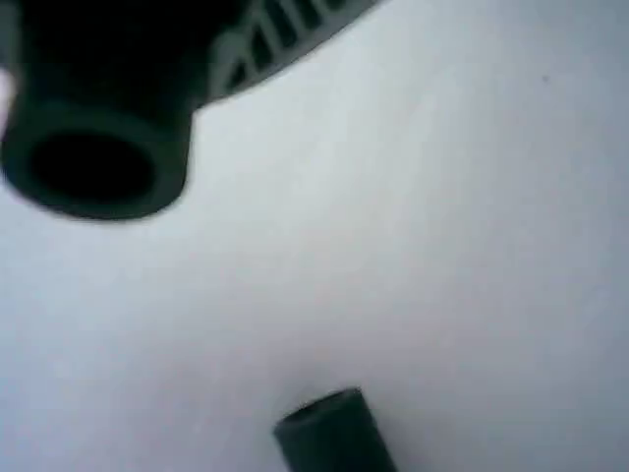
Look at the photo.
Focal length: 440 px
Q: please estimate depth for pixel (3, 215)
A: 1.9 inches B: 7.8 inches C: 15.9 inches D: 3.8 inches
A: B
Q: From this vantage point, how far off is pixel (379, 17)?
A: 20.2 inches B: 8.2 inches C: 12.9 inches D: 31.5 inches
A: B
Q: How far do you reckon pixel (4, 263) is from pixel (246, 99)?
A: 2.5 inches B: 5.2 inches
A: B
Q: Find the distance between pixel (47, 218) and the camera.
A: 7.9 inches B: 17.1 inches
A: A
